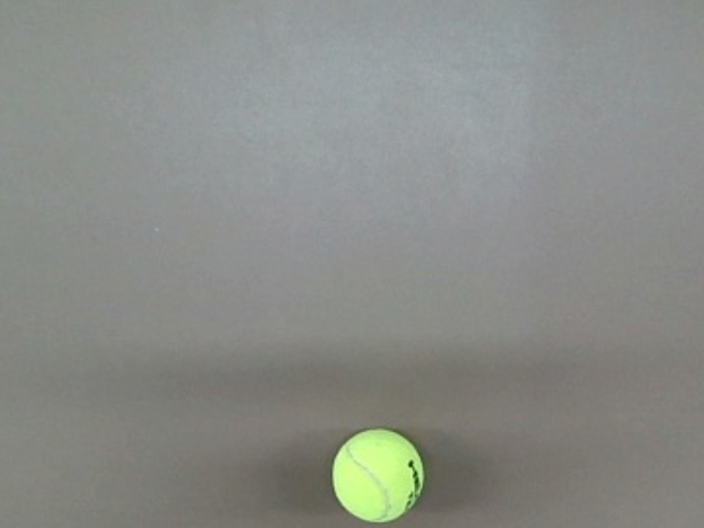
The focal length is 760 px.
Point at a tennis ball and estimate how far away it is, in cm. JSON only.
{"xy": [378, 472], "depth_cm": 51.6}
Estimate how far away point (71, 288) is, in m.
0.55
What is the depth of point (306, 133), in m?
0.53
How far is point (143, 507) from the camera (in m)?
0.58
